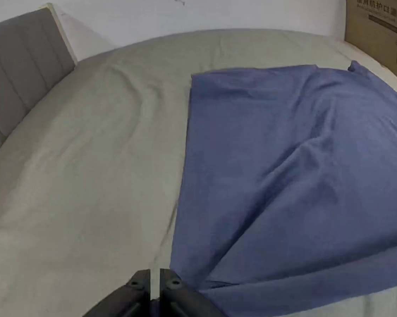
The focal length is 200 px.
1. What's the depth of the point at (76, 34) in this frame? (in cm) Just the number.
77.5
2. At what distance from the camera does the point at (128, 166) appear? (in cm) Just the number.
24.7
3. Looking at this photo, is the point at (89, 162) farther from the camera than the point at (41, 225)?
yes
4. How far into the scene is the point at (185, 304), counting from the camera? (in cm) Just the number.
6.7
